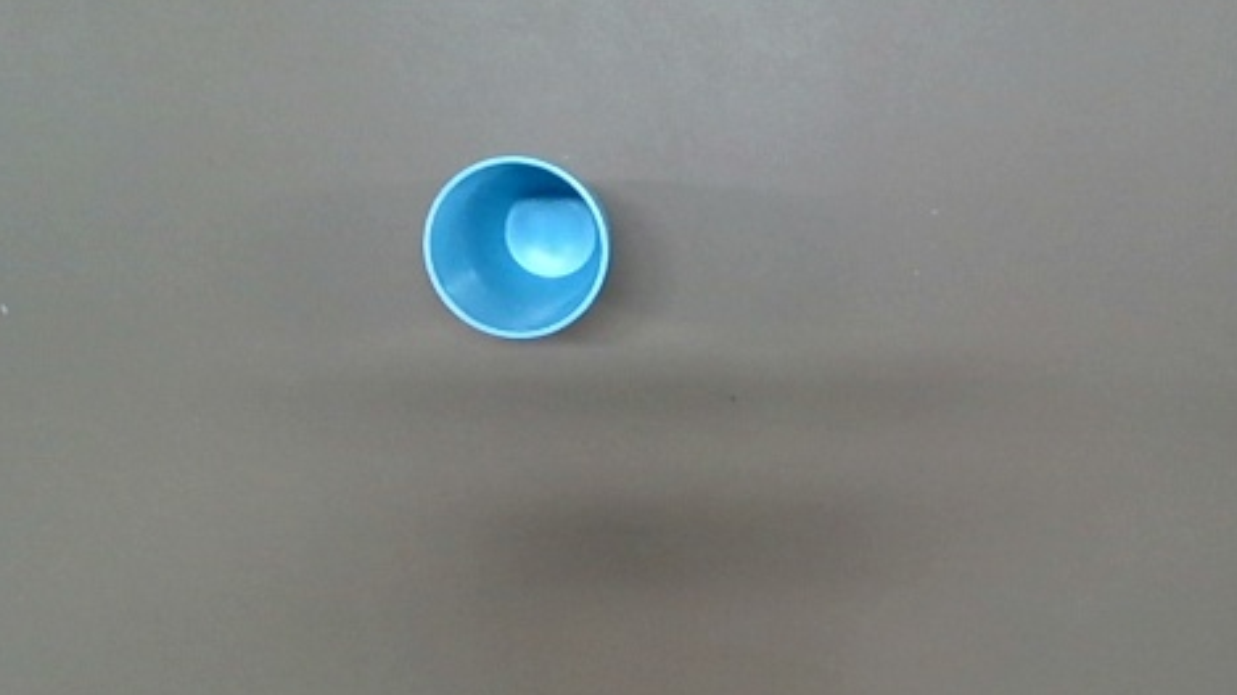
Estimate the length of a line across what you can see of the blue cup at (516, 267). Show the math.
Actual size ~ 8.2 cm
Endpoints: (516, 157), (516, 336)
Apparent size = 336 - 157 = 179 px
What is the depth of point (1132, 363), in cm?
56.1
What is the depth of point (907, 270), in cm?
54.8
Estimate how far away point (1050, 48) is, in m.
0.53
